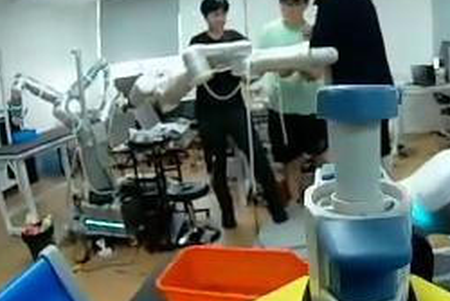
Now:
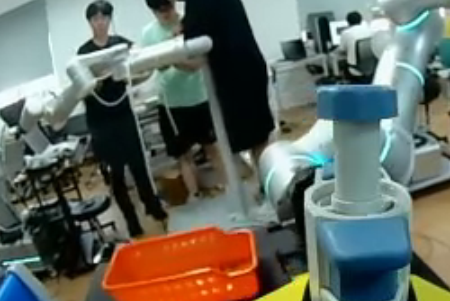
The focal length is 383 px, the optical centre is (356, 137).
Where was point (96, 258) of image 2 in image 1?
[181, 239]
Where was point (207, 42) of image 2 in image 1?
[333, 53]
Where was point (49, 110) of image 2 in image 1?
[160, 91]
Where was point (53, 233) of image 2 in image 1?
[143, 205]
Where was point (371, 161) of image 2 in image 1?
moved
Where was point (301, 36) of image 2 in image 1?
[433, 63]
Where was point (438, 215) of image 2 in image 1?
out of view
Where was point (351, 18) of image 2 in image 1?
out of view
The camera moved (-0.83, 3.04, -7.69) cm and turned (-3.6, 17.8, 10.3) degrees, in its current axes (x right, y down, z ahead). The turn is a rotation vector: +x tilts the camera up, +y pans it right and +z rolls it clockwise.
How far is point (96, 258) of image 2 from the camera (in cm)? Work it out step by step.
In image 1: (181, 239)
Lens distortion: too large to triangulate
Depth ≈ 205.1 cm
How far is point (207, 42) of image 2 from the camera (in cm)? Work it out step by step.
In image 1: (333, 53)
Lens distortion: too large to triangulate
Depth ≈ 183.9 cm
